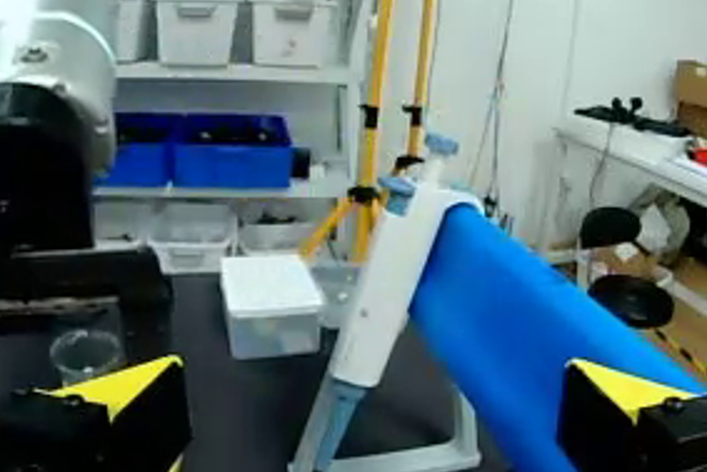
1. the white box at <271, 290>, width
Report lengths in millimetres.
roughly 104 millimeters
